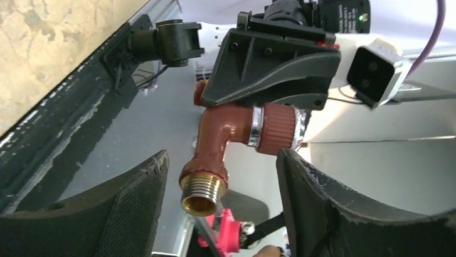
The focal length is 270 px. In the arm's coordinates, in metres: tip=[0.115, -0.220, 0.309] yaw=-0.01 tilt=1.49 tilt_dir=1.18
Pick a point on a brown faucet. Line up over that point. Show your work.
Brown faucet: pixel (266, 127)
Going straight down, the gripper lands at: (207, 155)
Offset right in the image ≈ 0.025 m
Offset up in the image ≈ 0.021 m
Image right, in the arm's axes = (cos(yaw), sin(yaw)) = (cos(-0.01), sin(-0.01)) = (1.000, -0.010)
Image up, in the arm's axes = (-sin(yaw), cos(yaw)) = (0.010, 1.000)
Move = offset right * image right + offset up * image up = 0.025 * (1.000, -0.010) + 0.021 * (0.010, 1.000) = (0.025, 0.021) m
Target = tip + move = (0.115, -0.220) + (0.025, 0.021) = (0.140, -0.199) m
Length of the move = sqrt(0.025^2 + 0.021^2) = 0.033 m
Lined up already (within 0.02 m)? 0.033 >= 0.02, so no
